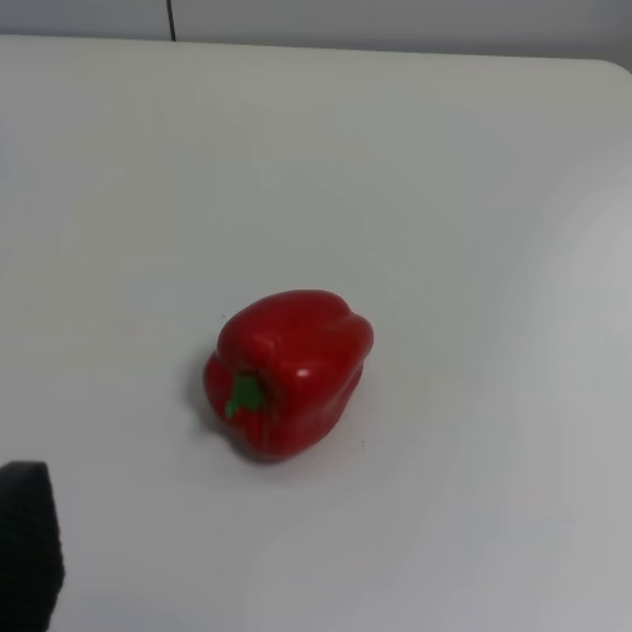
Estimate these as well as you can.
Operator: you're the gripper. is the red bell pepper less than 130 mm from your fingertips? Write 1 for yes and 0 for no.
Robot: 0
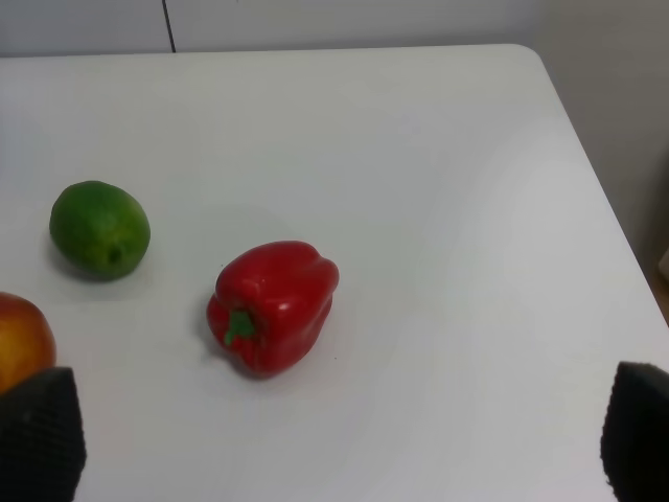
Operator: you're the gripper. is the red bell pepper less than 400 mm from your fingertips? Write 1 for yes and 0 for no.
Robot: 1
